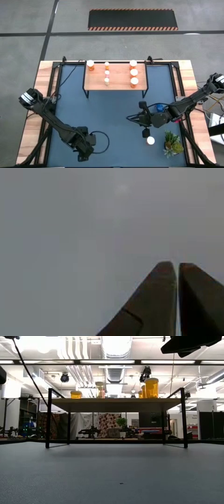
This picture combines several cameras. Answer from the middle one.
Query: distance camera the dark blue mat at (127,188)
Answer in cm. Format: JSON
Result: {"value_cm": 37}
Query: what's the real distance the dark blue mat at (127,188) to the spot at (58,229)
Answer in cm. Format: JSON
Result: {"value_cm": 9}
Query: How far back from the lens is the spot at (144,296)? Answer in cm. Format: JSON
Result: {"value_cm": 8}
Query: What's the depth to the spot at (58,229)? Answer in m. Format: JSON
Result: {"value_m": 0.33}
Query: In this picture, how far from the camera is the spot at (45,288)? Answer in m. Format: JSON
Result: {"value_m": 0.30}
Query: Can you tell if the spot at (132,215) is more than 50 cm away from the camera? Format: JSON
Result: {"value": false}
